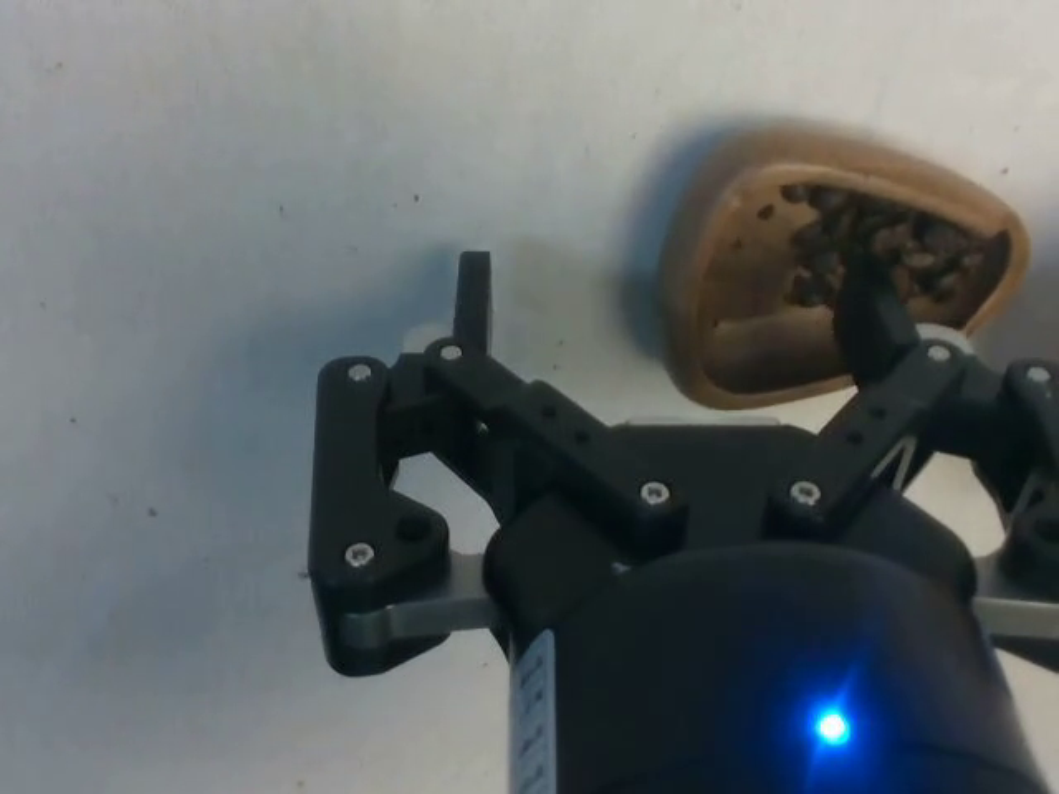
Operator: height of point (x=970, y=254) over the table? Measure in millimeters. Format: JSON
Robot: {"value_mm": 18}
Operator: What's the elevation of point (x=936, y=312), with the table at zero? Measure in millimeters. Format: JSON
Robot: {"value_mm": 15}
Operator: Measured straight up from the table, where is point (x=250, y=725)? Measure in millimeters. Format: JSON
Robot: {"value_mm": 0}
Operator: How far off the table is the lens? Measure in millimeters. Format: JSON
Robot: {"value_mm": 234}
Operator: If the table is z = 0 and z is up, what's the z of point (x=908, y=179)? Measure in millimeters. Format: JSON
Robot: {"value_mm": 19}
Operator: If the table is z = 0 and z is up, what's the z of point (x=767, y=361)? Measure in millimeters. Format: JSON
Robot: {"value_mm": 17}
